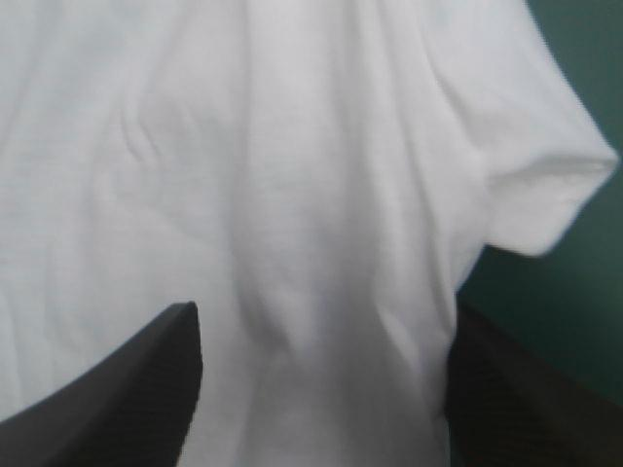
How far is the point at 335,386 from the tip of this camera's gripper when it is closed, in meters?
0.020

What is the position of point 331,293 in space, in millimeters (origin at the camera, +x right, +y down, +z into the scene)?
(6, 23, 132)

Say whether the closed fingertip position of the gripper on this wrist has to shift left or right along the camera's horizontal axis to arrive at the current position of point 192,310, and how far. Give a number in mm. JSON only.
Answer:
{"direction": "left", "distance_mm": 29}

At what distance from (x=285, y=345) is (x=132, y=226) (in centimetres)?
6.6

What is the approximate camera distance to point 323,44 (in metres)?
0.136

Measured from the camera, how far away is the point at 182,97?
15.0 centimetres

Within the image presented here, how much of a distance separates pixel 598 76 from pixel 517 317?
0.060m

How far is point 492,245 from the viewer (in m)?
0.120

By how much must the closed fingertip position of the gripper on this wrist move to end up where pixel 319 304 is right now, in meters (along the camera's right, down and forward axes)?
(0.001, -0.006, 0.011)

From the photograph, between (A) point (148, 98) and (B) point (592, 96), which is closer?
(B) point (592, 96)

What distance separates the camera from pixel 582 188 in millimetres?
114

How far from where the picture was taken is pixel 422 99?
0.392 feet

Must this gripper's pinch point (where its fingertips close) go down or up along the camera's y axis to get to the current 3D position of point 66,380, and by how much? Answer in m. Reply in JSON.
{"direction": "down", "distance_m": 0.028}

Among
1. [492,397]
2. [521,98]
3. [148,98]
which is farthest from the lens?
[148,98]

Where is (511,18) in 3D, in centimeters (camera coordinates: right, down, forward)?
(4.9, -4.7, 11.8)

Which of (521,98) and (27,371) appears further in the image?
(27,371)

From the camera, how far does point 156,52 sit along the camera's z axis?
6.17 inches

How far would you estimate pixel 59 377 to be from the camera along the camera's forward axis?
17.1 cm

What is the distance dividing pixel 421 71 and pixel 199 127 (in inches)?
2.74

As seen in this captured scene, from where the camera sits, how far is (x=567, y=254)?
0.377ft

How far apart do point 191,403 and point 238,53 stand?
3.86 inches

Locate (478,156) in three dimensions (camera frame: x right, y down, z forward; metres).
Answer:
(0.041, -0.013, 0.117)

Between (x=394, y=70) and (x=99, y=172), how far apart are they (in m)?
0.105

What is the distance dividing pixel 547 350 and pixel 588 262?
2.3 cm

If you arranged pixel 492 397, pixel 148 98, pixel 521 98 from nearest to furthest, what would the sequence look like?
pixel 492 397 < pixel 521 98 < pixel 148 98

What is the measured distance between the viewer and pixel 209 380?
0.150m
